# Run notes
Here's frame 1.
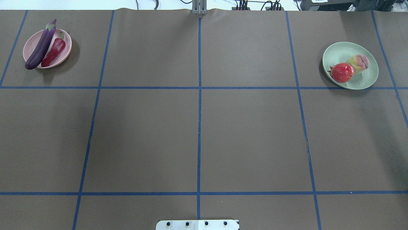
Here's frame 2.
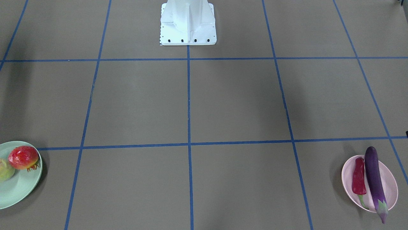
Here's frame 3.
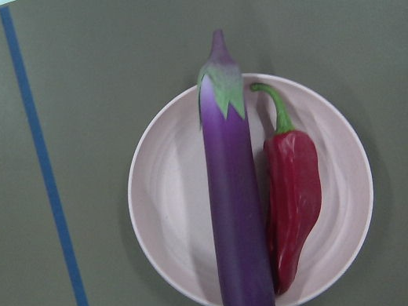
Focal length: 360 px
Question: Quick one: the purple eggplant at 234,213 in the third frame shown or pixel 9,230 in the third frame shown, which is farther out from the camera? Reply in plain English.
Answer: Of pixel 9,230 in the third frame shown and the purple eggplant at 234,213 in the third frame shown, the one farther from the camera is pixel 9,230 in the third frame shown.

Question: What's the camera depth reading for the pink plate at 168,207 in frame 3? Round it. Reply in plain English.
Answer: The distance from the camera to the pink plate at 168,207 in frame 3 comes out to 13 inches.

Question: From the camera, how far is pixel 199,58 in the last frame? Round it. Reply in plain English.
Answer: The scene depth at pixel 199,58 in the last frame is 13 inches.

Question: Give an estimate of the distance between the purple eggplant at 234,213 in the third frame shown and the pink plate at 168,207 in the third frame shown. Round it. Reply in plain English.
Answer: The 3D distance between the purple eggplant at 234,213 in the third frame shown and the pink plate at 168,207 in the third frame shown comes to 3 inches.

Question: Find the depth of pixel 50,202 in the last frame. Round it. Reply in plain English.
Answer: From the lens, pixel 50,202 in the last frame is about 14 inches away.

